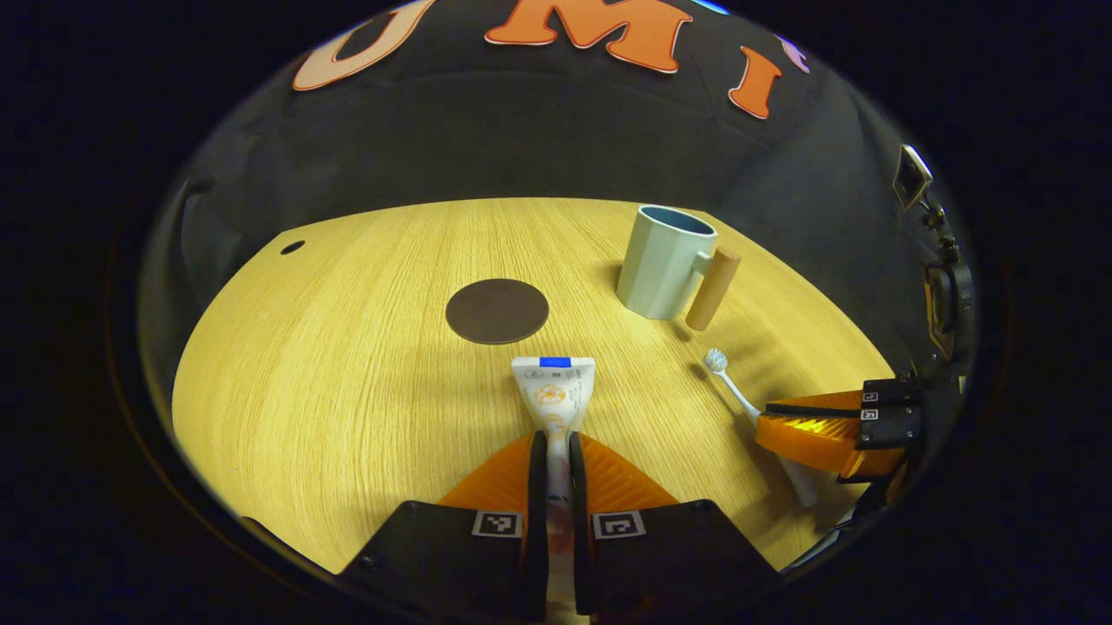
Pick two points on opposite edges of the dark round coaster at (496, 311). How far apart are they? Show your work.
Physical span ≈ 9.6 cm
Edges: (446, 311), (547, 311)
Span in pixels = 547 - 446 = 101 px
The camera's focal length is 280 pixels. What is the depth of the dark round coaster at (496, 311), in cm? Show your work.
Depth = focal length × physical span / span in pixels = 280 × 9.6 / 101 = 26.6 cm
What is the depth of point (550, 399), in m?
0.141
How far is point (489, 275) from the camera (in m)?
0.297
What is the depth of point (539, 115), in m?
0.356
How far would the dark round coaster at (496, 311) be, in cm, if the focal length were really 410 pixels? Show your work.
Depth = focal length × physical span / span in pixels = 410 × 9.6 / 101 = 39.0 cm
